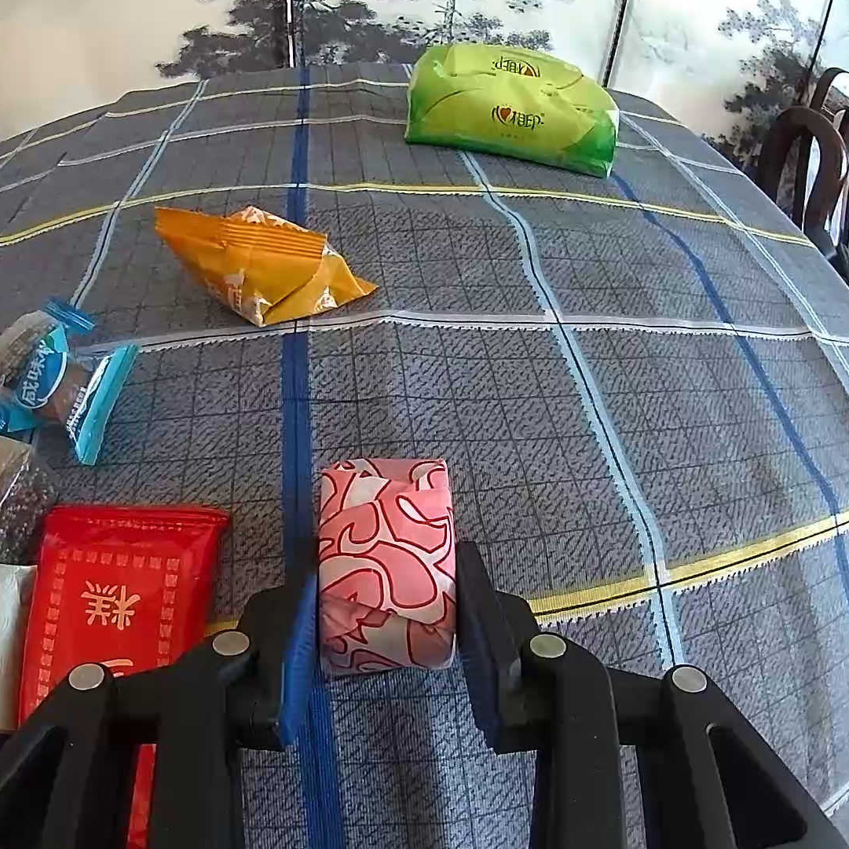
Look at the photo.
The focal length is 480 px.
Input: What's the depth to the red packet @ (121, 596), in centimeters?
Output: About 10.7 cm.
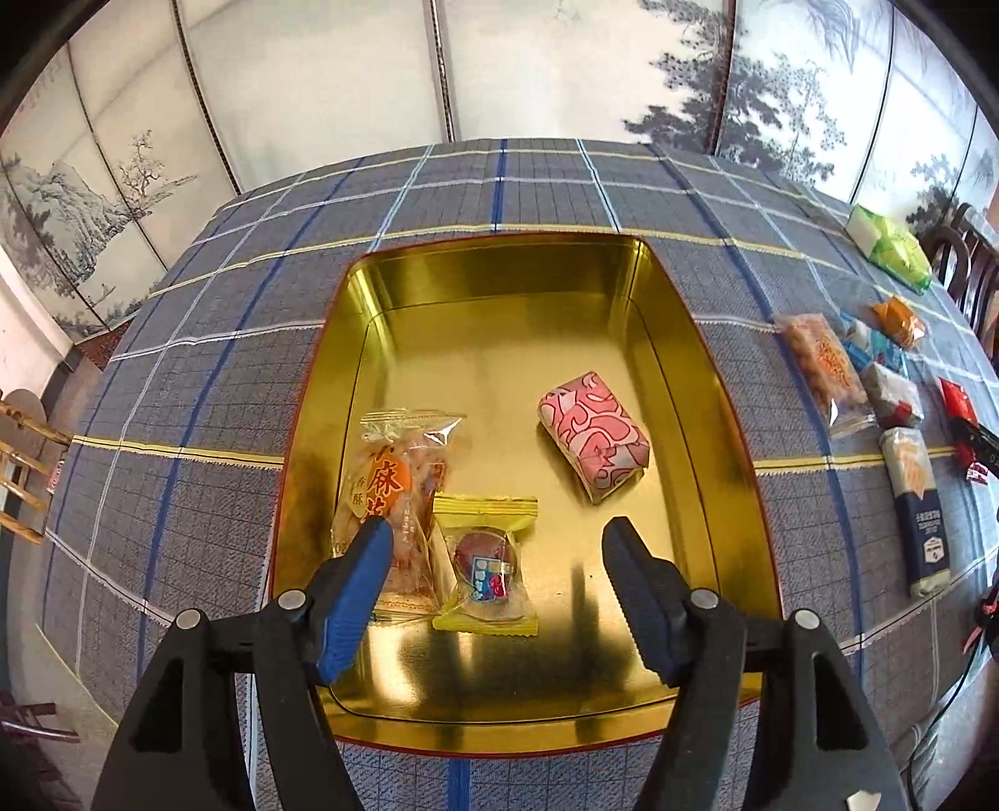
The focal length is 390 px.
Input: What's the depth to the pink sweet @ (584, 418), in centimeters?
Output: About 16.3 cm.
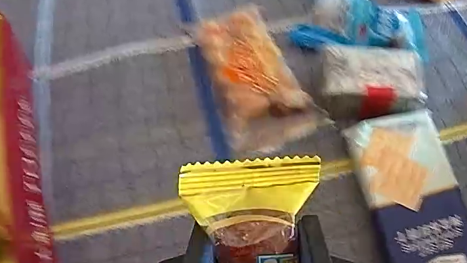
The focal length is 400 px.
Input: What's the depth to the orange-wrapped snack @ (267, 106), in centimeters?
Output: About 21.9 cm.
